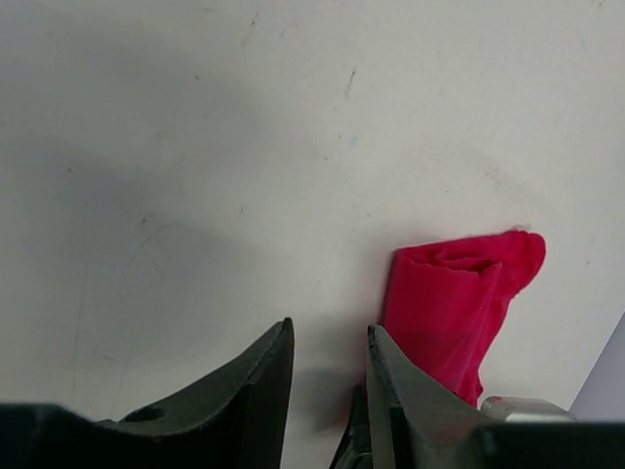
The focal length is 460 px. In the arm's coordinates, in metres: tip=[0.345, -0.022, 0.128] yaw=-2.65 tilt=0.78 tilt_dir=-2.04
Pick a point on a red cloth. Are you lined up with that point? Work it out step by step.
Red cloth: pixel (450, 290)
Spot straight below the gripper: (190, 230)
Gap right in the picture: about 0.168 m
Gap up in the picture: about -0.073 m
Picture right, in the arm's axes = (cos(yaw), sin(yaw)) = (cos(-2.65), sin(-2.65)) = (-0.882, -0.472)
Picture up, in the arm's axes = (-sin(yaw), cos(yaw)) = (0.472, -0.882)
Move = gap right * picture right + gap up * picture up = 0.168 * (-0.882, -0.472) + (-0.073) * (0.472, -0.882) = (-0.183, -0.015) m
Target = tip + move = (0.345, -0.022) + (-0.183, -0.015) = (0.162, -0.037) m
Distance to move = sqrt((-0.183)^2 + (-0.015)^2) = 0.184 m
Lined up (within 0.02 m)? 0.184 >= 0.02, so no
